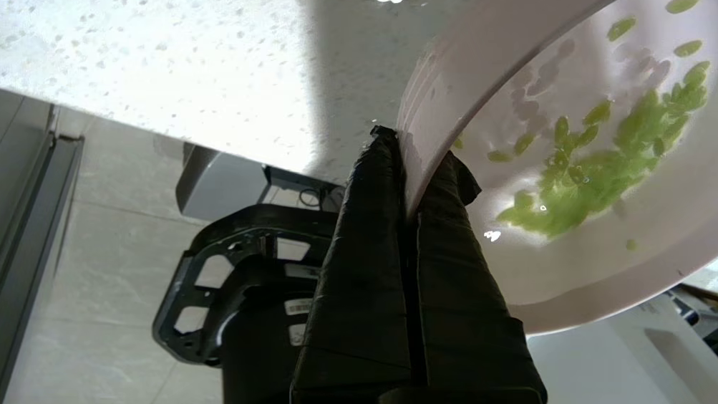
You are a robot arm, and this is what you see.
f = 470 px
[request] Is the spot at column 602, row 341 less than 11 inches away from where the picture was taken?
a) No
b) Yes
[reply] a) No
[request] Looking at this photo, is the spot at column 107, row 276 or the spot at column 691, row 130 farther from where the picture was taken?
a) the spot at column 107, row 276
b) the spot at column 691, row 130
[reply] a) the spot at column 107, row 276
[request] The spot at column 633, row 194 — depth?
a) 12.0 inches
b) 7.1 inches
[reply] b) 7.1 inches
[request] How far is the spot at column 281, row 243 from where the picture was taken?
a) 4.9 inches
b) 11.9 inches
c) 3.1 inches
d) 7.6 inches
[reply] b) 11.9 inches
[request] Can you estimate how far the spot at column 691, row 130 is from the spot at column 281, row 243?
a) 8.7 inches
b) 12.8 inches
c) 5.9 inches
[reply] a) 8.7 inches
